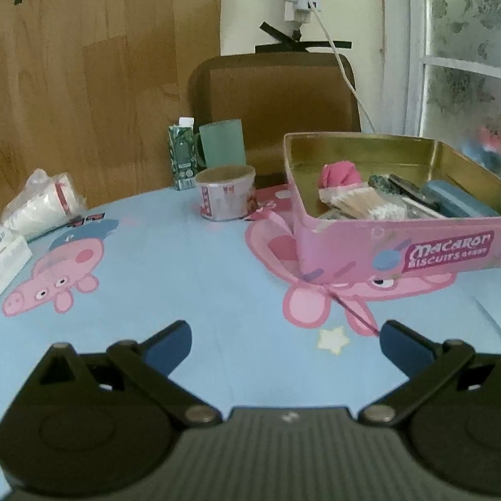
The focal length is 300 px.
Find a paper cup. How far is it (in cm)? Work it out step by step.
Position in the image: (225, 193)
Opposite edges: (199, 196), (253, 190)
Span in the image = sqrt((253 - 199)**2 + (196 - 190)**2) = 54 px
Real span ~ 7.1 cm
Depth = focal length * real span / span in the image = 300 * 7.1 / 54 = 39.4 cm
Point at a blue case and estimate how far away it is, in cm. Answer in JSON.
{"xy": [458, 202], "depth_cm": 35.2}
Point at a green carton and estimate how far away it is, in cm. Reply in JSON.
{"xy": [181, 157], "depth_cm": 48.2}
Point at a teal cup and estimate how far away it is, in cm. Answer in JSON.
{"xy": [222, 141], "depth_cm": 49.6}
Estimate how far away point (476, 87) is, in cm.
46.0
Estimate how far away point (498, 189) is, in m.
0.34
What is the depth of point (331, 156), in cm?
50.7
